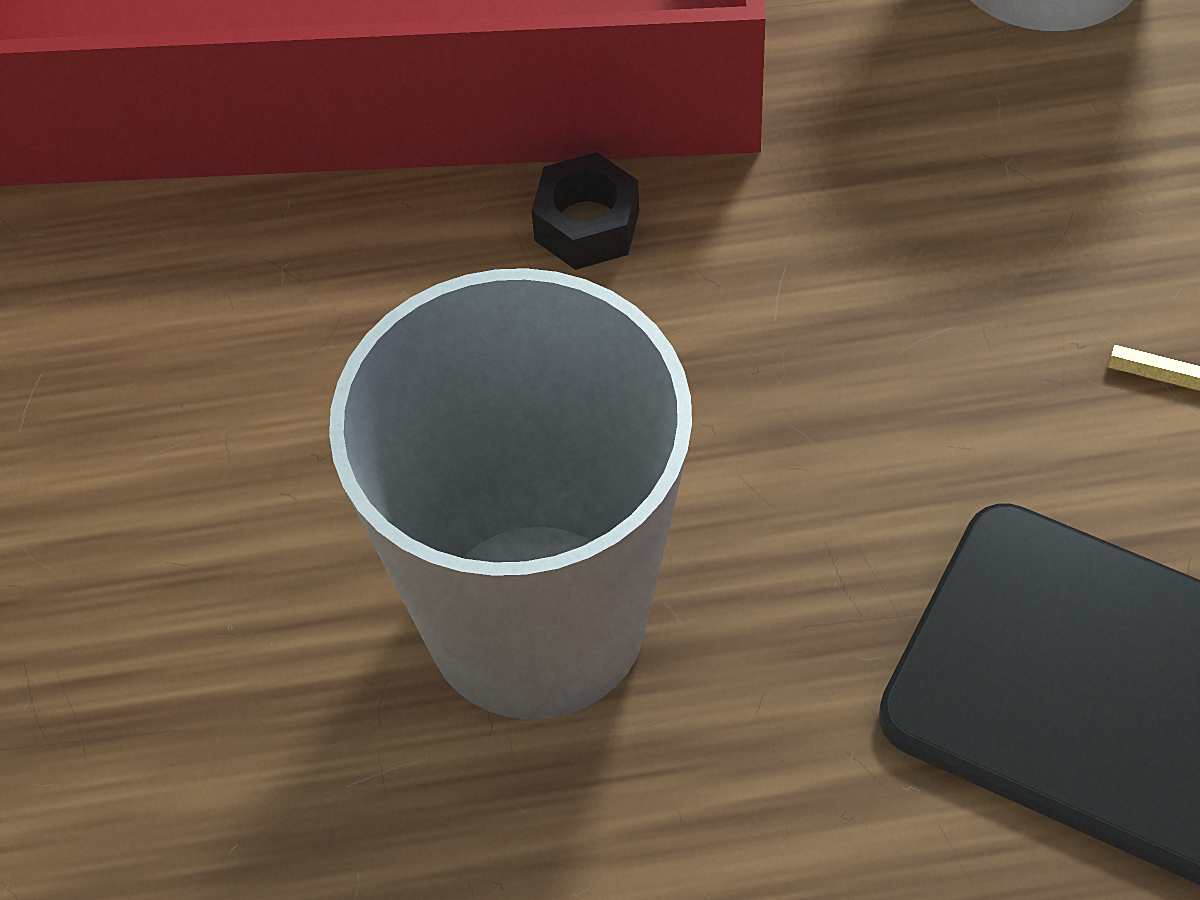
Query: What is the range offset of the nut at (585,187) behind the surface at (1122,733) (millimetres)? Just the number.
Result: 91
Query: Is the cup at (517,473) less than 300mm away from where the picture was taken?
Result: no
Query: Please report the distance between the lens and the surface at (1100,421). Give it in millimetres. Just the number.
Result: 599
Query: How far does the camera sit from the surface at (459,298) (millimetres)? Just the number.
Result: 516
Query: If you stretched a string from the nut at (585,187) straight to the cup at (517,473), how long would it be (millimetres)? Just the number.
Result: 104
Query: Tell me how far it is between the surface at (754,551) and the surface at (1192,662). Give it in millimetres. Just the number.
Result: 107
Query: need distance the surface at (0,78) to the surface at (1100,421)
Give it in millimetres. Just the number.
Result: 295
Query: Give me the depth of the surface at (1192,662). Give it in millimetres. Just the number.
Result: 554
